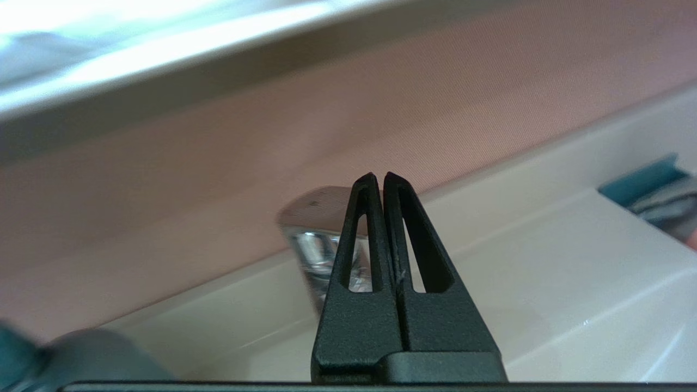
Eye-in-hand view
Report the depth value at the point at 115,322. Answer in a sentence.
The point at 115,322 lies at roughly 11 in from the camera.
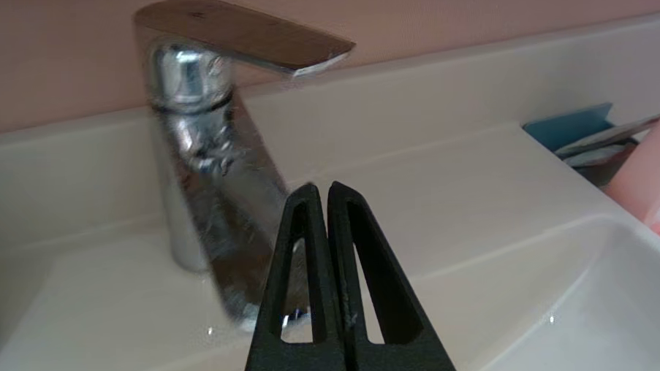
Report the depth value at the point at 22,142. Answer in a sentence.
The point at 22,142 lies at roughly 11 in from the camera.
